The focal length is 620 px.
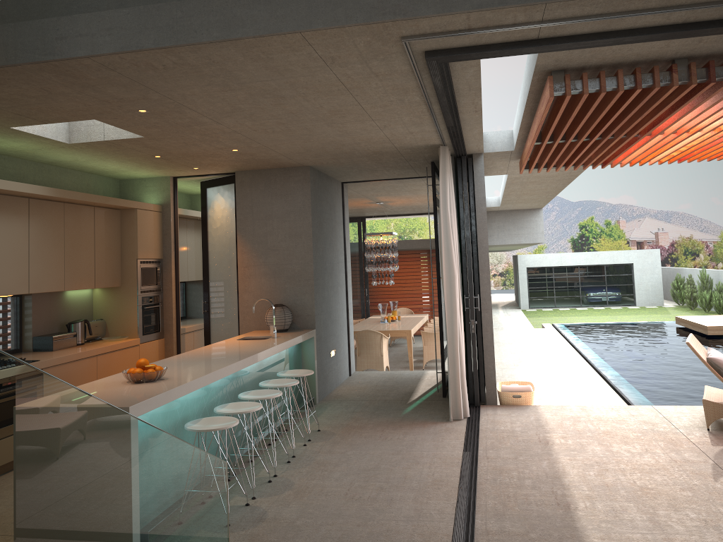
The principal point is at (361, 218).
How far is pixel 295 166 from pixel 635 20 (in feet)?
16.6

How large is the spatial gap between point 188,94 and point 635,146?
4622 millimetres

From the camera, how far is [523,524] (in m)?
4.01

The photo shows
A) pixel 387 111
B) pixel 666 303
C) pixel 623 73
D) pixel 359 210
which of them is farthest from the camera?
pixel 666 303

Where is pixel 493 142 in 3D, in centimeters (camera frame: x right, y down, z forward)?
(157, -91, 745)

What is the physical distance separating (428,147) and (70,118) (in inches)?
144

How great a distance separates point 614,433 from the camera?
592 centimetres

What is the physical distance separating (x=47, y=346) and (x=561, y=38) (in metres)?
5.91

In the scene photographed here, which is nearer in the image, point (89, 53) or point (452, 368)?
point (89, 53)

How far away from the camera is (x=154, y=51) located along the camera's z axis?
11.7 ft

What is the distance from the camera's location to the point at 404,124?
5.74 m

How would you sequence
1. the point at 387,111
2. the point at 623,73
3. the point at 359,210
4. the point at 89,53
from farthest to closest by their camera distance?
1. the point at 359,210
2. the point at 387,111
3. the point at 623,73
4. the point at 89,53

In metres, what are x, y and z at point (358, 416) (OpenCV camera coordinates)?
(-0.04, 2.19, 6.91)

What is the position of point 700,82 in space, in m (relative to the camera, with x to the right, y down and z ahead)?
(2.25, -0.90, 4.14)

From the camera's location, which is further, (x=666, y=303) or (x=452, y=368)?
(x=666, y=303)

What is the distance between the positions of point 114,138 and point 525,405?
5.29 m

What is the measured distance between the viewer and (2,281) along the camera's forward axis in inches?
227

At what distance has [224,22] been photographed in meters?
3.42

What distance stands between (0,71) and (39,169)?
3.41m

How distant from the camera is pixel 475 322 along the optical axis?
7.23 meters

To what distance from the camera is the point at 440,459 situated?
532cm

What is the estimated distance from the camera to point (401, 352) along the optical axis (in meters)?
13.6

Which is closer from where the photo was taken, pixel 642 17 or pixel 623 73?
pixel 642 17
